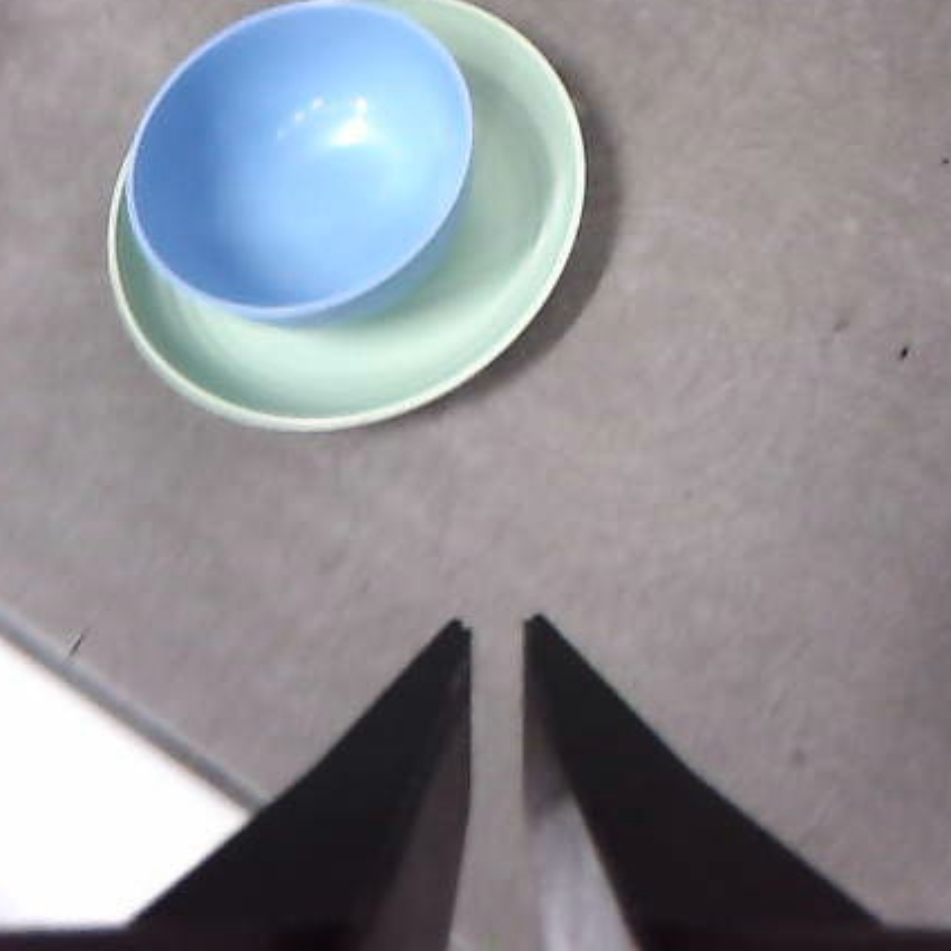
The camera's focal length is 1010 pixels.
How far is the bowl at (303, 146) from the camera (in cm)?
39.4
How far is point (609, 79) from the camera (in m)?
0.44
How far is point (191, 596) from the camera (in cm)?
39.3
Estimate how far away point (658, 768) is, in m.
0.09
